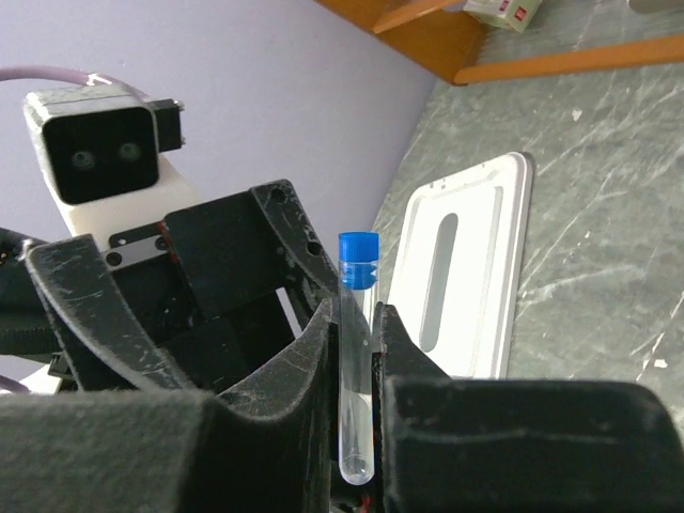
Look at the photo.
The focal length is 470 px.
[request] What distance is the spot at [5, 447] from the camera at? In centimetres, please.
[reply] 3
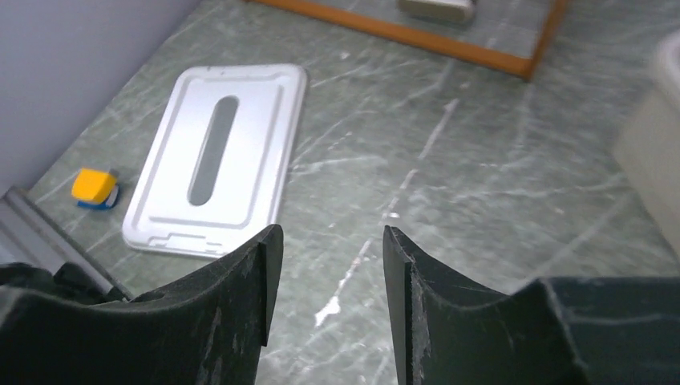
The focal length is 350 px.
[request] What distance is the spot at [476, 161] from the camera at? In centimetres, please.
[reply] 41
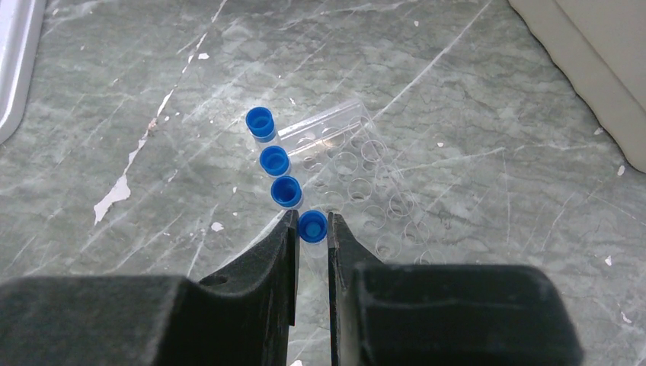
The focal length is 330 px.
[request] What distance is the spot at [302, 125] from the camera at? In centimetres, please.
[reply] 25
